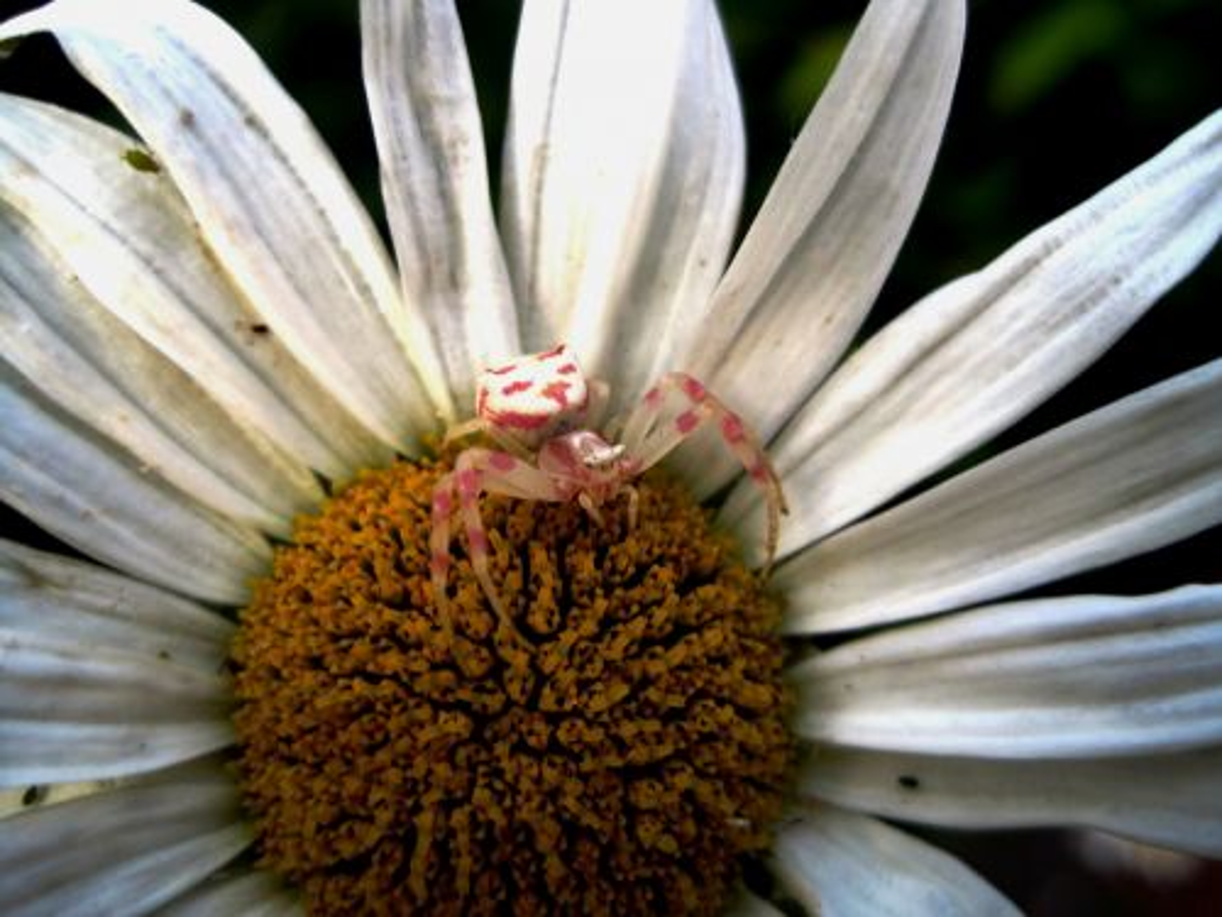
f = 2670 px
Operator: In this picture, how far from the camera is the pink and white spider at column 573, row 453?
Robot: 4.2 inches
